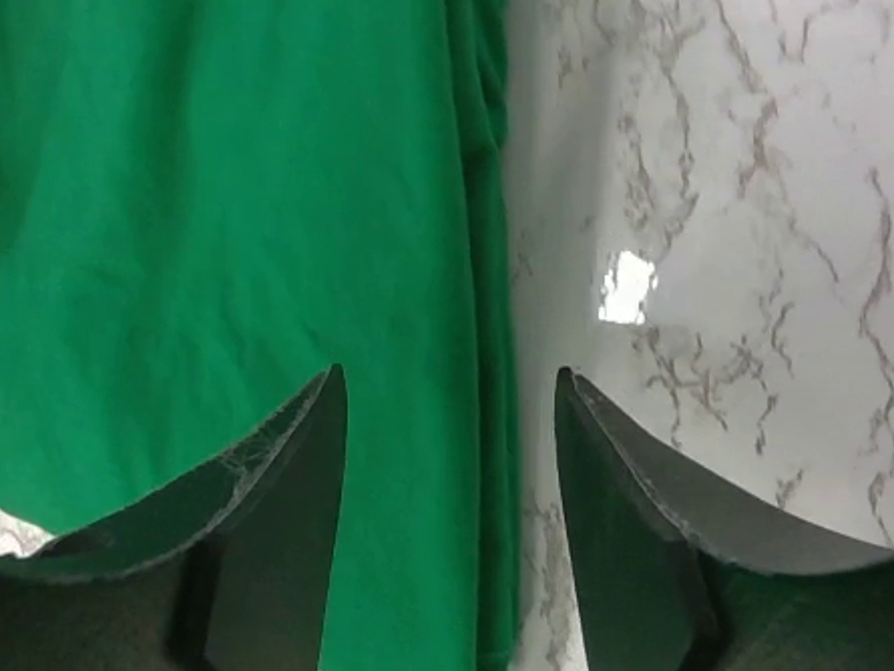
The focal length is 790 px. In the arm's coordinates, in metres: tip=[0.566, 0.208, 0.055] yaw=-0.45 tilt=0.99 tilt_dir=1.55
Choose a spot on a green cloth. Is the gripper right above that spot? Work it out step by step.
Green cloth: at (224, 117)
Going straight down, the gripper lands at: (491, 384)
Gap right in the picture ≈ -0.075 m
Gap up in the picture ≈ 0.064 m
Picture right, in the arm's axes = (cos(yaw), sin(yaw)) = (cos(-0.45), sin(-0.45)) = (0.900, -0.435)
Picture up, in the arm's axes = (-sin(yaw), cos(yaw)) = (0.435, 0.900)
Move = gap right * picture right + gap up * picture up = -0.075 * (0.900, -0.435) + 0.064 * (0.435, 0.900) = (-0.040, 0.090) m
New position = tip + move = (0.566, 0.208) + (-0.040, 0.090) = (0.526, 0.298) m
Distance to move = sqrt((-0.040)^2 + 0.090^2) = 0.098 m
Lined up (within 0.02 m)? 0.098 >= 0.02, so no
